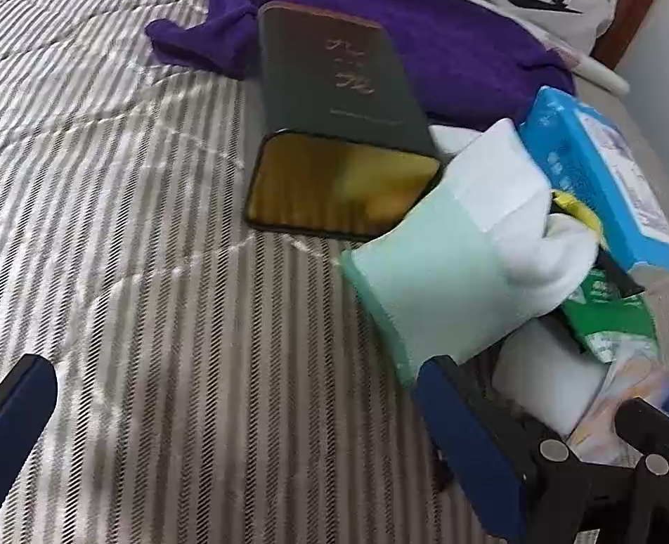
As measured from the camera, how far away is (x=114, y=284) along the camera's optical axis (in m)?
0.163

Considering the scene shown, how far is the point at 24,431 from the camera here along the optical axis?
0.077 meters

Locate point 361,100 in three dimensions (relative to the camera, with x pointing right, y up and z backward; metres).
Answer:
(0.014, 0.073, -0.176)

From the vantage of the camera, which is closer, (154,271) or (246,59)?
(154,271)

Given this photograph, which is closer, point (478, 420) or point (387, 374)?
point (478, 420)

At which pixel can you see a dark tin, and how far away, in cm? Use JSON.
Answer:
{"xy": [337, 92], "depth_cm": 17.4}

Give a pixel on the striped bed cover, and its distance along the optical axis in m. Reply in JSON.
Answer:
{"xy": [35, 204], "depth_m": 0.166}

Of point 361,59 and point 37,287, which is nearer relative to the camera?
point 37,287

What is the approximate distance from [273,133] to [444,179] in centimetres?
7.8

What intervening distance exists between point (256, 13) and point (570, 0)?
1.643 feet

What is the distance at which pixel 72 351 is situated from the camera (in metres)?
0.143

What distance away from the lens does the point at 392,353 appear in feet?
0.594

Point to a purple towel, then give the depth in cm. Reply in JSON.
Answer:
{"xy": [457, 43], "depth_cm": 39.8}

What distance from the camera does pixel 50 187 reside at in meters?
0.173

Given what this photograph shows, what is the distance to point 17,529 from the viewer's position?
10.2 centimetres

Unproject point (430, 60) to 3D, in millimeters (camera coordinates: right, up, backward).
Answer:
(94, 183, -349)

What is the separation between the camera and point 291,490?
0.148m

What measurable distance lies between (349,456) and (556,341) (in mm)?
95

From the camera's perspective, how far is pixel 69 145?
7.49 inches

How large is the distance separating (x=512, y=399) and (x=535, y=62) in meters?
0.377
